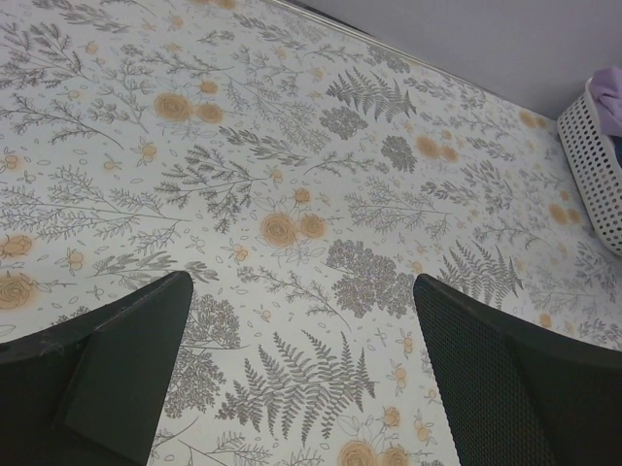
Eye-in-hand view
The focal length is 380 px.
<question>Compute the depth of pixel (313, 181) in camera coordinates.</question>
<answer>Estimated at 456mm.</answer>
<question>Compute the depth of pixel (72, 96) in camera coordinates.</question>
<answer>Estimated at 382mm.</answer>
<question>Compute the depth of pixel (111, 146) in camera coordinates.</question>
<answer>Estimated at 377mm.</answer>
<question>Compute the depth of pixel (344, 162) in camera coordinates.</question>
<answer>Estimated at 487mm.</answer>
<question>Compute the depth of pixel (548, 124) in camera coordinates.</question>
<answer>Estimated at 735mm.</answer>
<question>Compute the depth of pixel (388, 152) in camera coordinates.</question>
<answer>Estimated at 526mm.</answer>
